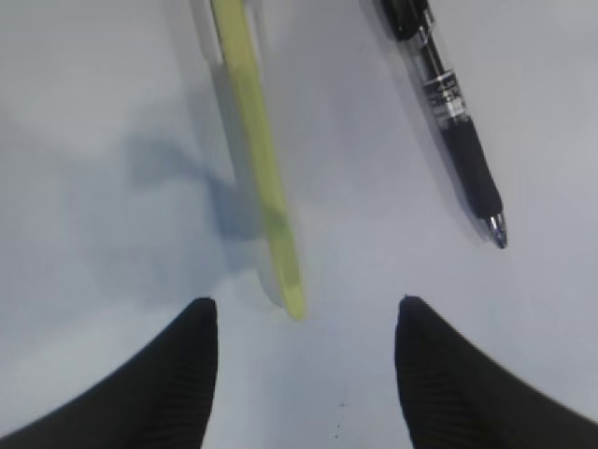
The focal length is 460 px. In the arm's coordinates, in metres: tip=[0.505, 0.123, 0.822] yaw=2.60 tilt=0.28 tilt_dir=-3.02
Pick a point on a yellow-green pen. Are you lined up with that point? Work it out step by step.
Yellow-green pen: pixel (277, 234)
Spot straight below the gripper: (279, 275)
Offset right in the image: about -0.001 m
Offset up in the image: about 0.015 m
Image right, in the arm's axes = (cos(yaw), sin(yaw)) = (cos(2.60), sin(2.60)) = (-0.857, 0.516)
Image up, in the arm's axes = (-sin(yaw), cos(yaw)) = (-0.516, -0.857)
Move = offset right * image right + offset up * image up = -0.001 * (-0.857, 0.516) + 0.015 * (-0.516, -0.857) = (-0.007, -0.013) m
Goal = tip + move = (0.505, 0.123) + (-0.007, -0.013) = (0.498, 0.110) m
Length of the move = sqrt((-0.007)^2 + (-0.013)^2) = 0.015 m
Lined up (within 0.02 m)? 0.015 < 0.02, so yes
